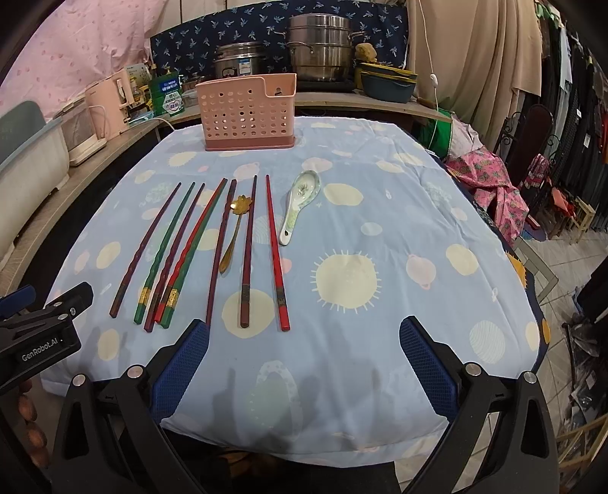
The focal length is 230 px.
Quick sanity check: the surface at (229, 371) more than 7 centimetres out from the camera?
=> yes
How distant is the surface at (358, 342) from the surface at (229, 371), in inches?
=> 4.1 inches
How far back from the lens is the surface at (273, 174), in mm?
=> 341 millimetres
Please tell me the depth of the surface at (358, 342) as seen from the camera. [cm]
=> 17.7 centimetres
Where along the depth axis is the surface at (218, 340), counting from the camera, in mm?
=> 176 millimetres
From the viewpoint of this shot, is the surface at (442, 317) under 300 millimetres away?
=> yes
